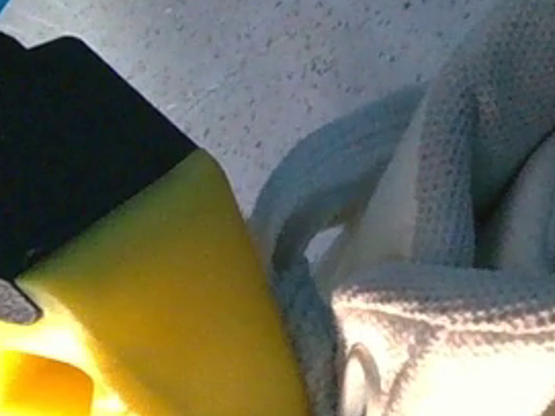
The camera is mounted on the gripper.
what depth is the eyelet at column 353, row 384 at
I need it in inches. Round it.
4 in

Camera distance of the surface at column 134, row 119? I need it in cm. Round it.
11 cm

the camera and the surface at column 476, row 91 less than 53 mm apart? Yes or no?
no

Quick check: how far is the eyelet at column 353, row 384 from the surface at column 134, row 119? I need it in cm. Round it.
5 cm

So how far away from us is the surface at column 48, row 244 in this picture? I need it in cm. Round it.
9 cm

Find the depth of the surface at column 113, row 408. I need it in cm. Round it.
9 cm

